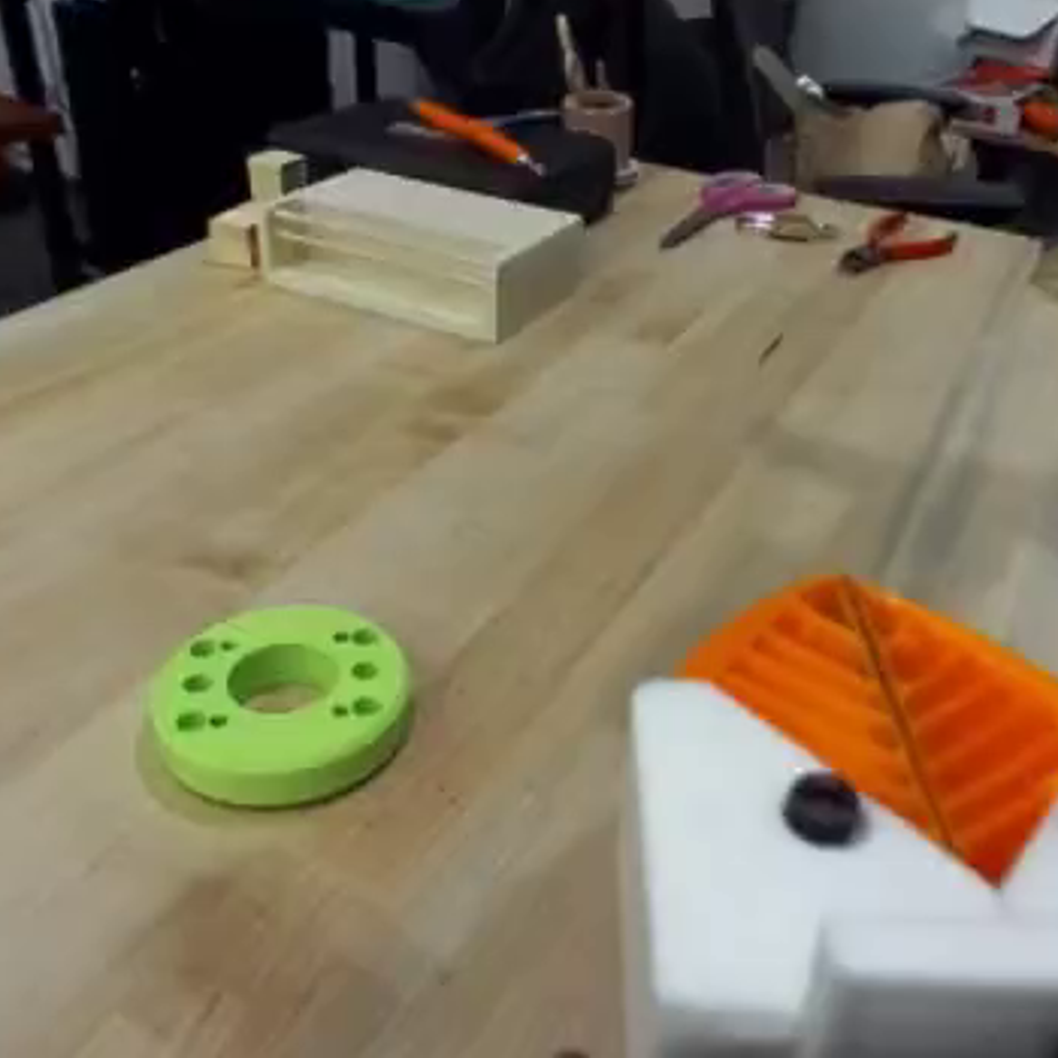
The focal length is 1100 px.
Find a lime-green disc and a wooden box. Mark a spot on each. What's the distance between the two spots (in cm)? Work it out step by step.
Lime-green disc: at (276, 696), depth ≈ 40.1 cm
Wooden box: at (451, 258), depth ≈ 68.4 cm
Difference in the image plane ≈ 23.1 cm
Depth difference = 68.4 − 40.1 = 28.3 cm
Distance = √(difference in the image plane² + depth difference²) = √(23.1² + 28.3²) = 36.5 cm
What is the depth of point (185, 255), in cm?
77.6
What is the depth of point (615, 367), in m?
0.661
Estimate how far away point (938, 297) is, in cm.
78.3
